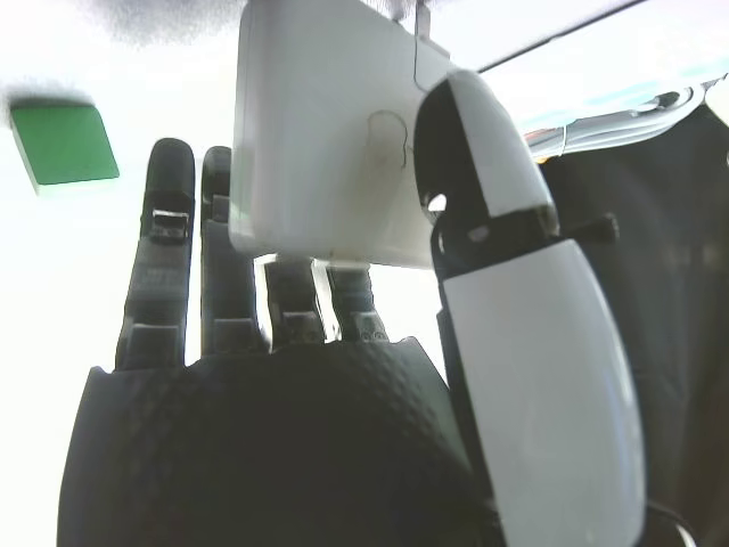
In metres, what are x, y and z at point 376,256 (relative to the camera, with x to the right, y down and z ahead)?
(0.002, -0.008, 0.102)

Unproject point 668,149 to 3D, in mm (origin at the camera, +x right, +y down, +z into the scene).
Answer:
(557, -249, 643)

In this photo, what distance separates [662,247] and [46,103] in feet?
2.922

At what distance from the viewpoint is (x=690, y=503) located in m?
0.743

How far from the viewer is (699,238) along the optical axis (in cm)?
64.5

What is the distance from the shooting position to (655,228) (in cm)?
68.3

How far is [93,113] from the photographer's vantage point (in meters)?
0.146

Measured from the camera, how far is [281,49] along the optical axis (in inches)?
3.32

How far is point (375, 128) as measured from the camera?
101mm

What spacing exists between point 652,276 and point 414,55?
2.675 ft

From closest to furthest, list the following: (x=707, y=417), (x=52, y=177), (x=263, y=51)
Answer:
(x=263, y=51), (x=52, y=177), (x=707, y=417)

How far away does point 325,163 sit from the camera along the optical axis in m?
0.092

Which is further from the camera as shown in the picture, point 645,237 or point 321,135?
point 645,237

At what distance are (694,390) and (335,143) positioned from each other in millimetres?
937

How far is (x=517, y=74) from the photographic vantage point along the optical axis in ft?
0.614

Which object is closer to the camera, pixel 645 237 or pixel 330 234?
pixel 330 234

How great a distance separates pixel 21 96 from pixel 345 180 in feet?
0.440

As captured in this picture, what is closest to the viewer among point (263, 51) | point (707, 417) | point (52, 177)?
point (263, 51)

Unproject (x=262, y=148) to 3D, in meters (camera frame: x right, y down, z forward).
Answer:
(-0.025, -0.032, 0.085)

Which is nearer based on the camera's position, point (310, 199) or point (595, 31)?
point (310, 199)

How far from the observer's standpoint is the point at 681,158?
63.5 centimetres

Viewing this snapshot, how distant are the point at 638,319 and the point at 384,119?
851 mm

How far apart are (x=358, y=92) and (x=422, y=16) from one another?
5.9 centimetres
